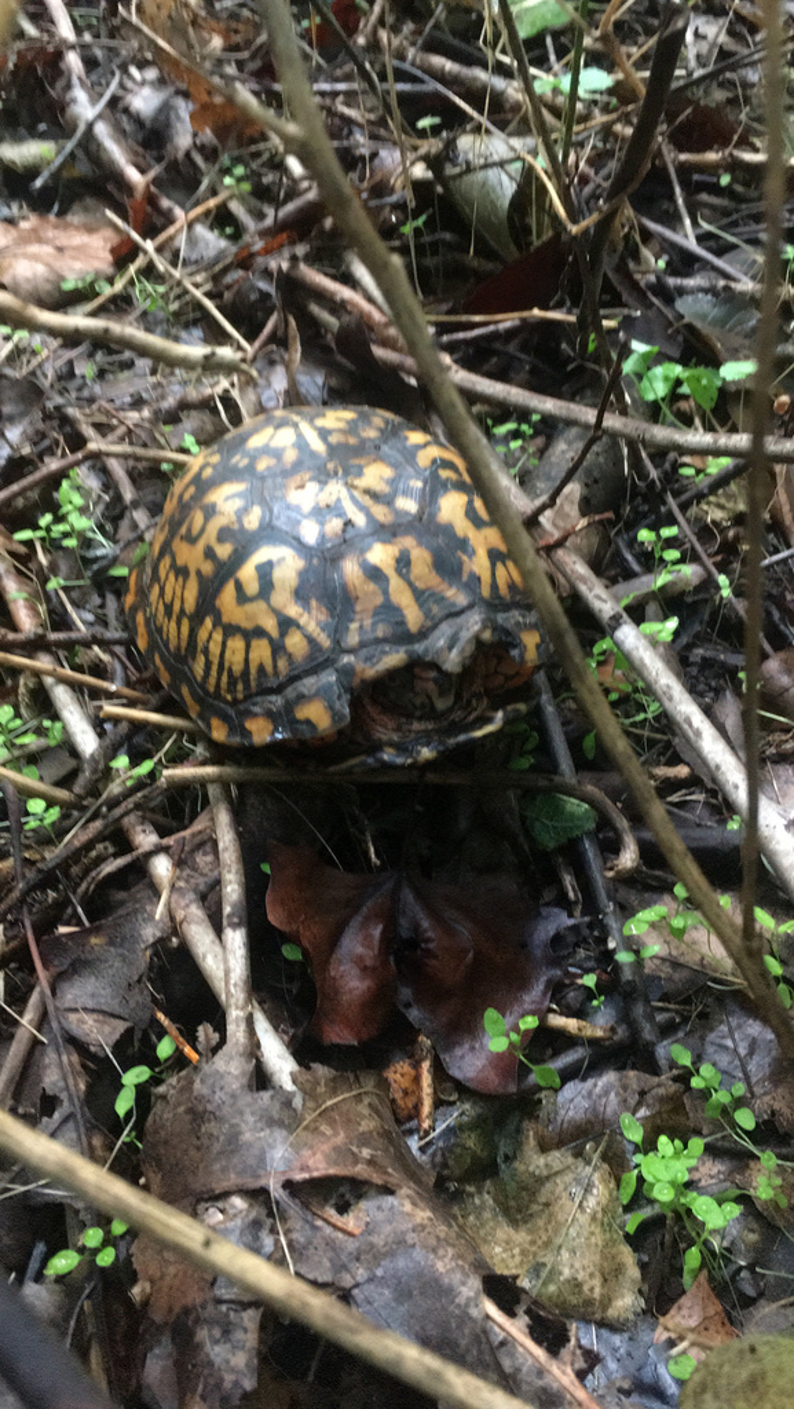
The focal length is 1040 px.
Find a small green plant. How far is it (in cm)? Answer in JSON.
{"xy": [676, 1192], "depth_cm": 25.6}
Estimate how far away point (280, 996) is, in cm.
30.3
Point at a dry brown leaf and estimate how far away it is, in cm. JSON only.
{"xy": [696, 1318], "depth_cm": 24.9}
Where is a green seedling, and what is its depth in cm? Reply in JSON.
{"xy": [138, 1080], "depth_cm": 27.5}
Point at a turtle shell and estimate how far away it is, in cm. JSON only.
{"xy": [333, 585], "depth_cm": 30.4}
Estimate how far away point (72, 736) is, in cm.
35.3
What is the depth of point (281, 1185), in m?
0.24
